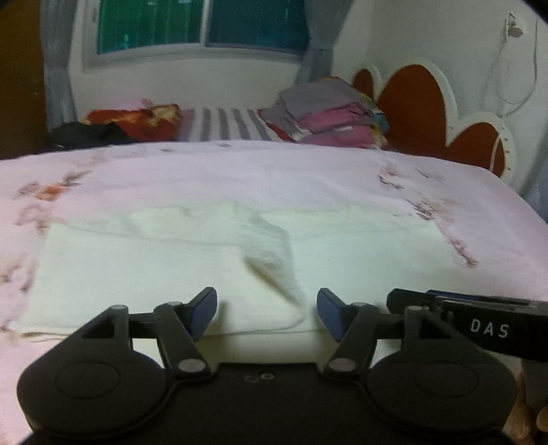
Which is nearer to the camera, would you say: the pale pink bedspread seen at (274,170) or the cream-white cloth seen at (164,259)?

The cream-white cloth is nearer.

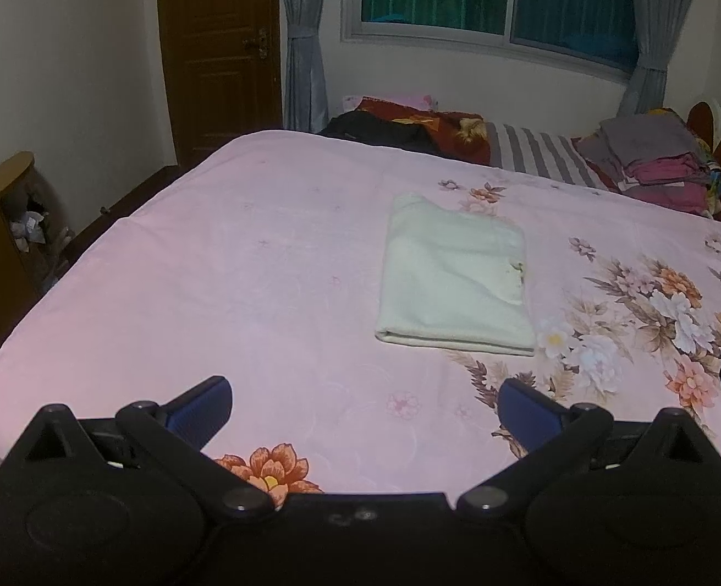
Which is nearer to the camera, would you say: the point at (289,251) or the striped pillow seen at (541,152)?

The point at (289,251) is nearer.

